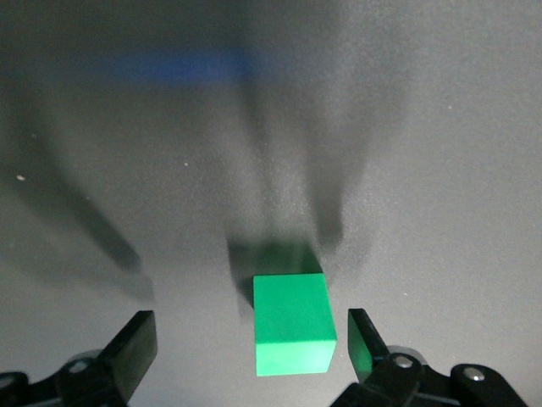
**I want to know how far the green cube is from the camera.**
5.7 inches

**Which is further off, the surface at column 257, row 31 or the surface at column 233, row 248?**
the surface at column 233, row 248

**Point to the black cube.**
This image doesn't seem to have a black cube in it.

**i need the depth for the surface at column 129, row 312**
6.8 inches

